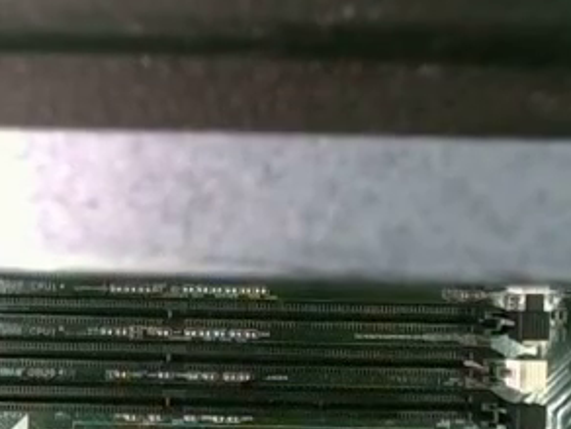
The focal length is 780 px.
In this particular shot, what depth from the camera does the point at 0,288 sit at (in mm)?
179

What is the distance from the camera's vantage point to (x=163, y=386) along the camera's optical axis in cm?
18.0

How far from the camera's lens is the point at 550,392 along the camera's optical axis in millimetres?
185

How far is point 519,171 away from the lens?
35 mm

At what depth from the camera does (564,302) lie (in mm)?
186

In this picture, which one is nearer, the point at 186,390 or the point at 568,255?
the point at 568,255

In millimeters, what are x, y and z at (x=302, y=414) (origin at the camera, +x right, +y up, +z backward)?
(4, -47, -181)

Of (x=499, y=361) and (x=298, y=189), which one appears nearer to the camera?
(x=298, y=189)

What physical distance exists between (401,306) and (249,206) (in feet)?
0.501

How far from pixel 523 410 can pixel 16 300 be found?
117 millimetres

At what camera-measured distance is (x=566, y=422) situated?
18.5cm

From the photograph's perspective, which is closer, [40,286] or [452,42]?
[452,42]

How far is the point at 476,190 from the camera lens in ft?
0.113

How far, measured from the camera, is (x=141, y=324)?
0.180 meters

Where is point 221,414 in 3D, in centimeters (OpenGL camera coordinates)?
(-1.5, -4.7, -18.0)

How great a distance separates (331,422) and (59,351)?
0.216 ft

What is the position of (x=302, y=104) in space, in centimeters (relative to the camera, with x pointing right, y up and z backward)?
(0.1, 0.5, -3.4)

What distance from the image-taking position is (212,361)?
0.180m
